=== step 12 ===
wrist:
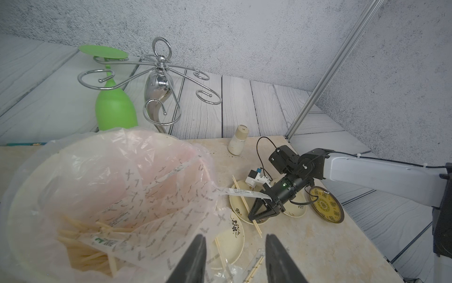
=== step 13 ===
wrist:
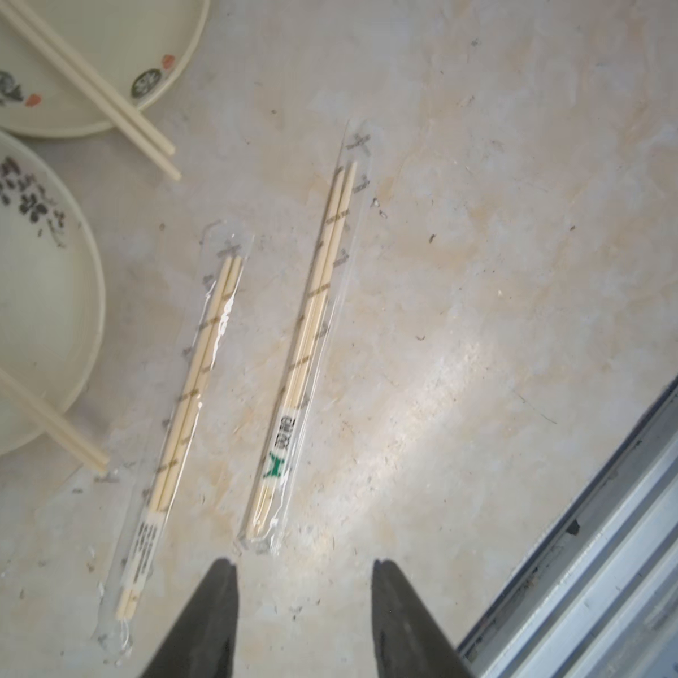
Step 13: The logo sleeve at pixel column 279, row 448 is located 115 mm from the end effector's fingertips.
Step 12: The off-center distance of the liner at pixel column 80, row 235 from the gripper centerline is 181 mm left.
